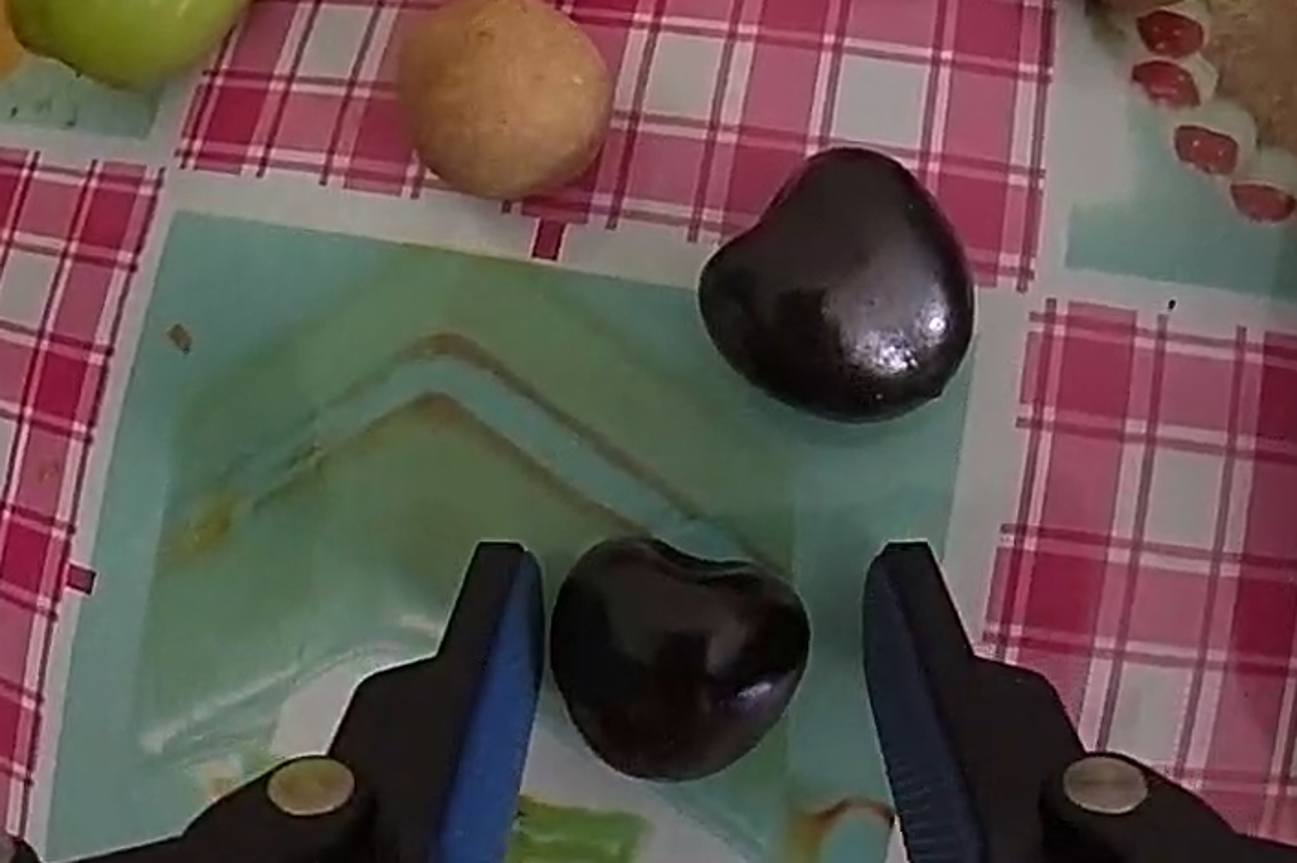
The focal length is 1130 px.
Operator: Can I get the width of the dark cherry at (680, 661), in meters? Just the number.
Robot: 0.027
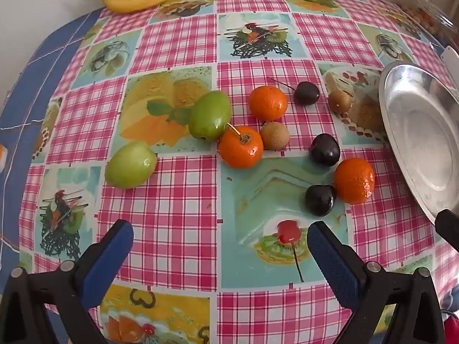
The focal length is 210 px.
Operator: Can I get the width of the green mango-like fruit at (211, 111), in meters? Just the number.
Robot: 0.035
